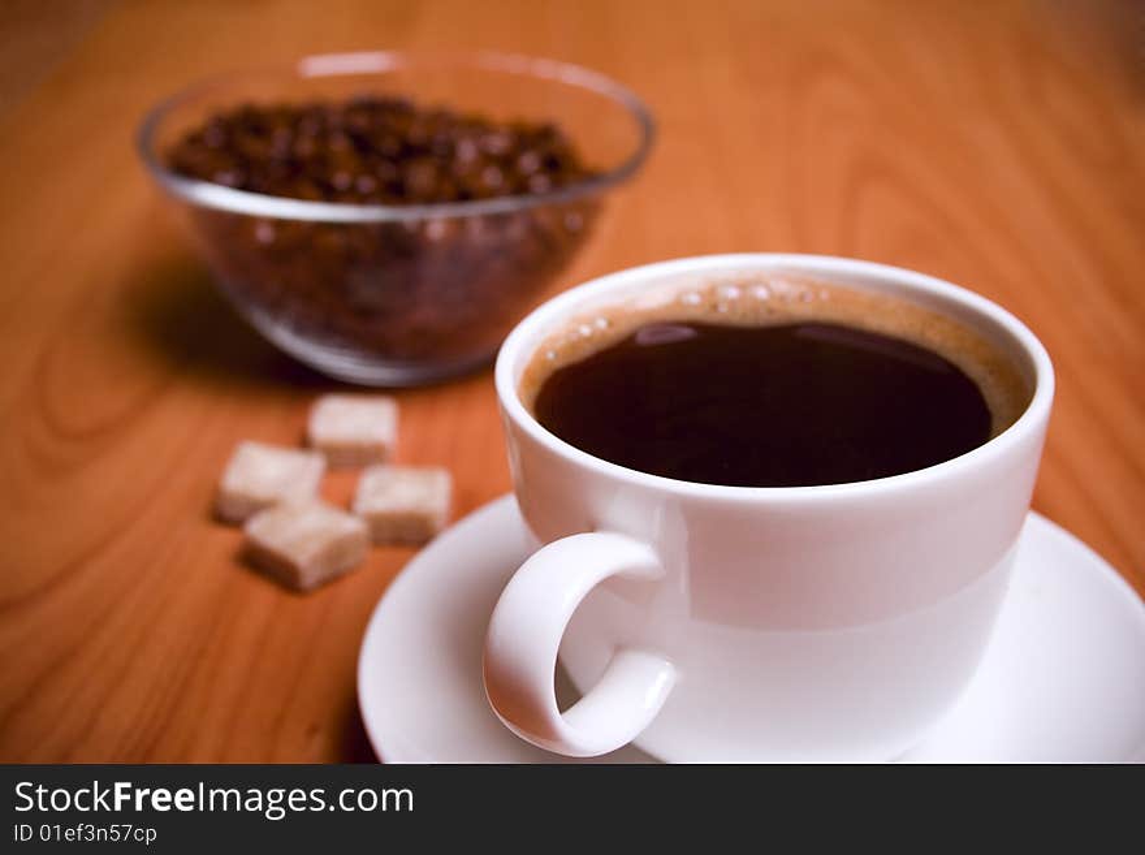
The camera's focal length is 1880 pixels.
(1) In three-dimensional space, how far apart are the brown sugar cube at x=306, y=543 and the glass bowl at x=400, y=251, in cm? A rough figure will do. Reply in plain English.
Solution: About 8 cm apart.
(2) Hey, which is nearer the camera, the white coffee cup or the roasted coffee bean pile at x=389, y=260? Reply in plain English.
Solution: Looks like the white coffee cup.
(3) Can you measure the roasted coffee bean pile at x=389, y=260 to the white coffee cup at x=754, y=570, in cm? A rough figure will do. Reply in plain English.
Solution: Somewhere around 16 cm.
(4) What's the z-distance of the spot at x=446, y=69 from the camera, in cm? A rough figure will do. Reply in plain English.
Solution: The spot at x=446, y=69 sits about 53 cm away.
